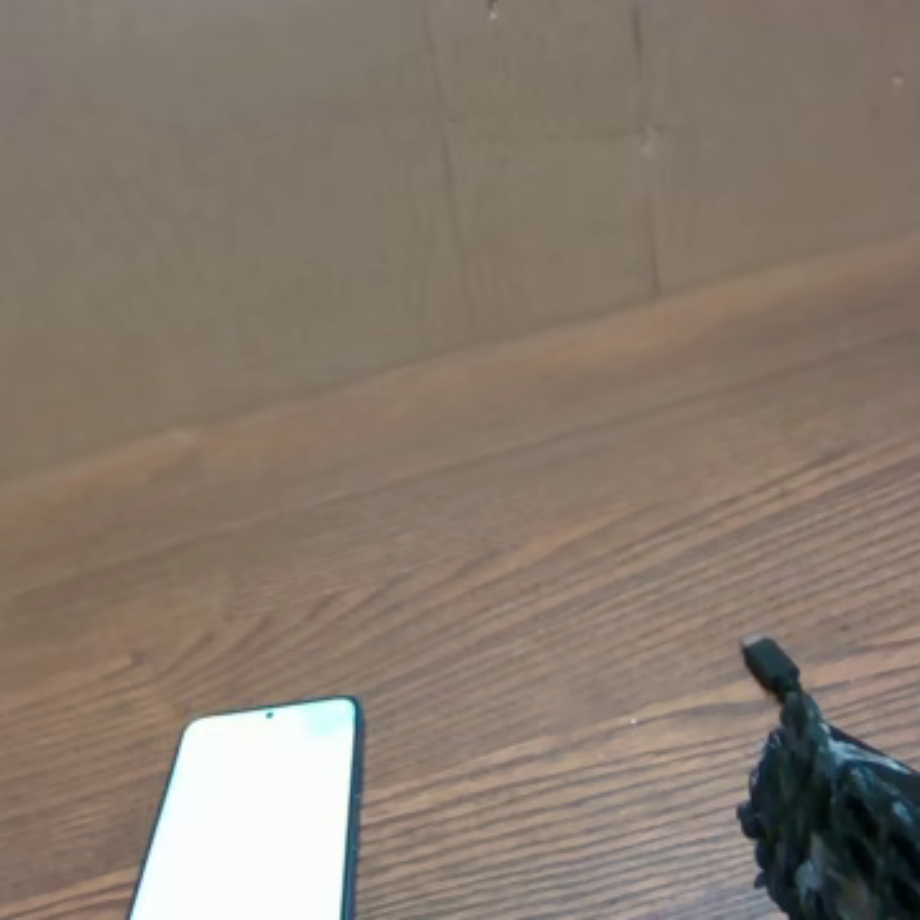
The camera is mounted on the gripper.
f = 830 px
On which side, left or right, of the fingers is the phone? left
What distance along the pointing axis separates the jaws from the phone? around 128 millimetres
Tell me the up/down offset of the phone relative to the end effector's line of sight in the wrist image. down: 172 millimetres
